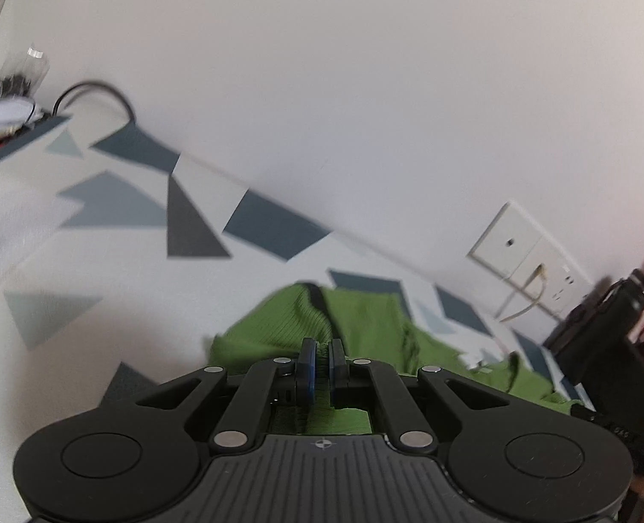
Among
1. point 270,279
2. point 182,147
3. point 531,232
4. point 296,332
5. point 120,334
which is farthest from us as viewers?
point 531,232

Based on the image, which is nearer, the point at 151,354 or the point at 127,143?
the point at 151,354

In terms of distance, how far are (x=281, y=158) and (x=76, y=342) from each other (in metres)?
0.294

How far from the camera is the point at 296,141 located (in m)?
0.345

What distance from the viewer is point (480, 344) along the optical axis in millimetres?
349

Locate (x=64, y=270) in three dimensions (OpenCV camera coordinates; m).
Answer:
(-0.154, 0.004, 0.143)

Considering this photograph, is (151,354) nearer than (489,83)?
Yes

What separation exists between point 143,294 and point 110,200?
0.349ft

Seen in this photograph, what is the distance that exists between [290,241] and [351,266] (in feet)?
0.231

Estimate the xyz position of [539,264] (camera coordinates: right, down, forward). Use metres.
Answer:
(0.338, 0.002, 0.412)

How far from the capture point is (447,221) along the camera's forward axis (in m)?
0.391

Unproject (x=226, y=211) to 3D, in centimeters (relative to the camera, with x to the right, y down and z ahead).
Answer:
(-9.1, -4.9, 29.3)

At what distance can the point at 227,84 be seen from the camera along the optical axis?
1.019 ft

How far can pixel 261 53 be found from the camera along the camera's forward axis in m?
0.294

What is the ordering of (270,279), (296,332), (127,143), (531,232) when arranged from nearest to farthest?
(296,332)
(270,279)
(127,143)
(531,232)

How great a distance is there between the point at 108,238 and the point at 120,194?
63 mm

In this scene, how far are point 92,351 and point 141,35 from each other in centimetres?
37.0

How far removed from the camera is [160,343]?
15.1 centimetres

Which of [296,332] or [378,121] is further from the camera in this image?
[378,121]

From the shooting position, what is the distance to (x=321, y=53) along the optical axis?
0.966 ft

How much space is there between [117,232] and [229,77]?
0.224 meters

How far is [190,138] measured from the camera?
13.37 inches

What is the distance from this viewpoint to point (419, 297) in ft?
1.180
